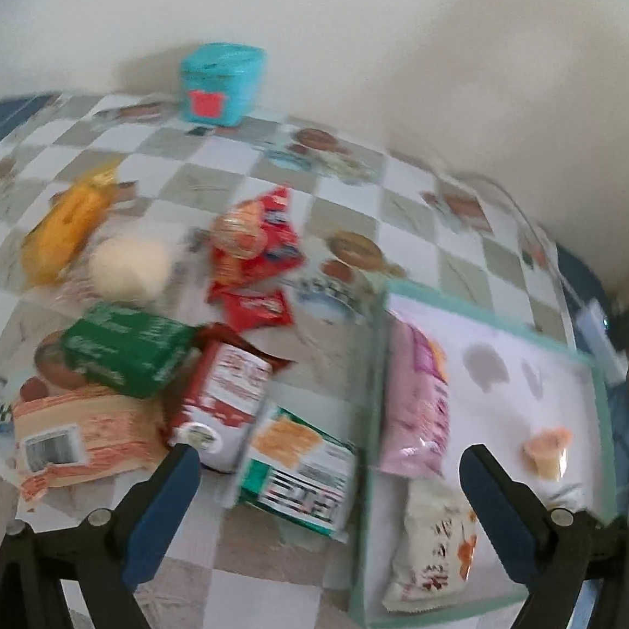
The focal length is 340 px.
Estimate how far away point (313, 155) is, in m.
0.322
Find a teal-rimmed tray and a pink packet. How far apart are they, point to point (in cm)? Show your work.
Teal-rimmed tray: at (602, 428), depth ≈ 27.6 cm
Pink packet: at (413, 399), depth ≈ 18.7 cm
Difference in the image plane ≈ 26.6 cm
Depth difference = 27.6 - 18.7 = 8.9 cm
Straight-line distance = √(difference in the image plane² + depth difference²) = √(26.6² + 8.9²) = 28.0 cm
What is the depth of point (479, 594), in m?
0.187
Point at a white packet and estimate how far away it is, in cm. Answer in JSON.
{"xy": [432, 548], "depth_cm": 17.5}
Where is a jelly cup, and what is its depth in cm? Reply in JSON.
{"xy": [548, 451], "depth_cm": 22.4}
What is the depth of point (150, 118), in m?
0.282
